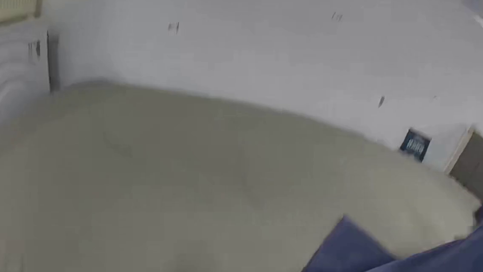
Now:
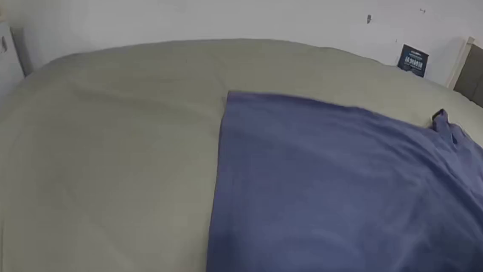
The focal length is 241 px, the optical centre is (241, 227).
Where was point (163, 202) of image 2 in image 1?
out of view
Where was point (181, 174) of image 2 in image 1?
[199, 263]
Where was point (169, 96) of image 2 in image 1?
[192, 171]
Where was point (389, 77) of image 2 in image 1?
[389, 167]
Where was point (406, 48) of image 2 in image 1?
[411, 132]
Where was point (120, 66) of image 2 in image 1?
[146, 116]
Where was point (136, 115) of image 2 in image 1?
[160, 186]
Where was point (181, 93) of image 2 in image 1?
[203, 170]
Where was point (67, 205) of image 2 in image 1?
[90, 268]
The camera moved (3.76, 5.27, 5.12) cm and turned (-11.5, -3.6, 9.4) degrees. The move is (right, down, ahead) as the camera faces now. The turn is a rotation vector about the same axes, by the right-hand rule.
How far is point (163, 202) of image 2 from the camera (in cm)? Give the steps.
Match in image 1: out of view, so can't triangulate
Depth: about 24.6 cm
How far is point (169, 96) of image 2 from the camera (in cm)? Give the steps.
Match in image 1: (192, 171)
Lens distortion: too large to triangulate
Depth: about 38.1 cm
